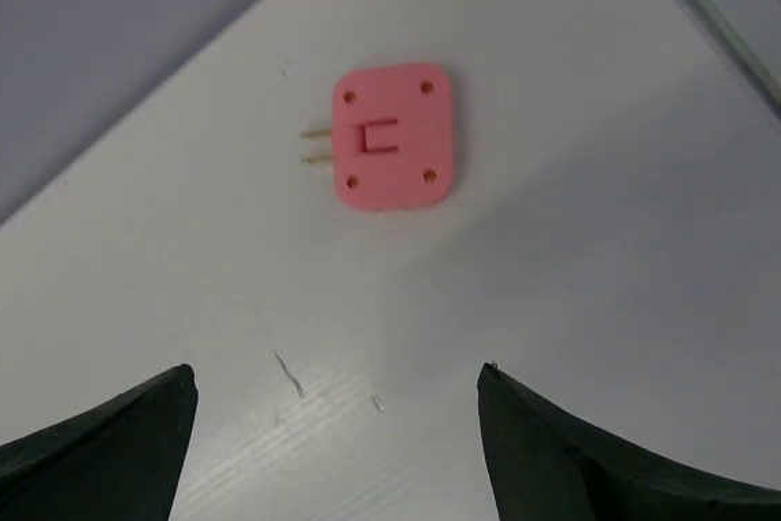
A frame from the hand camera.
Tell me how wide the small pink adapter is.
Answer:
5.6 centimetres
what depth is the small pink adapter at
Answer:
24.9 centimetres
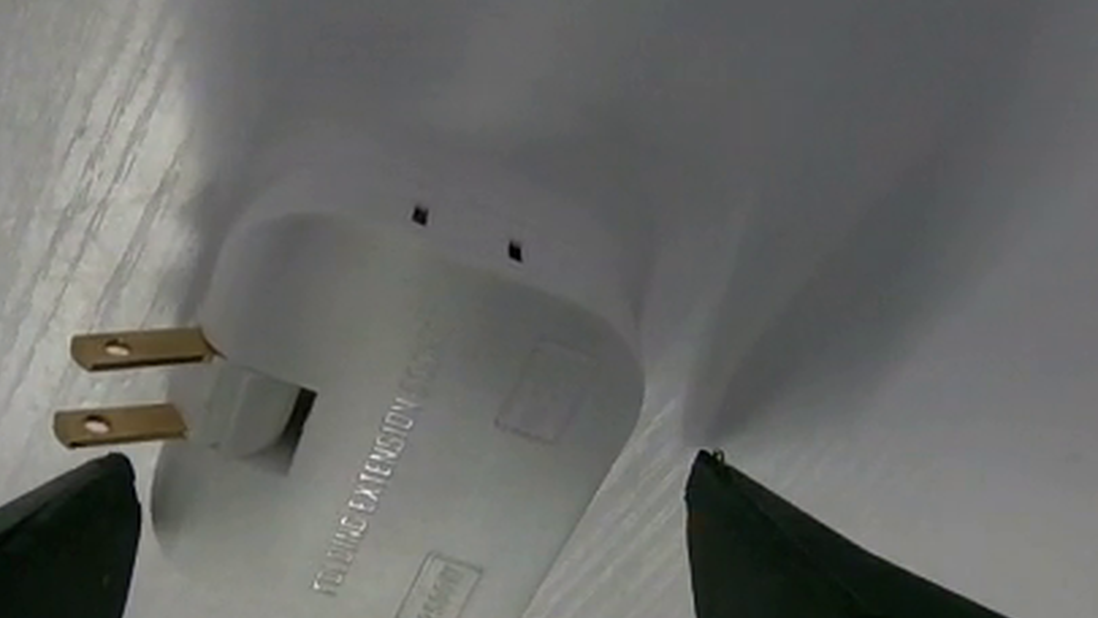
Tell me how wide the white plug adapter is.
Answer:
5.6 centimetres
what depth is the white plug adapter at
Answer:
13.3 centimetres
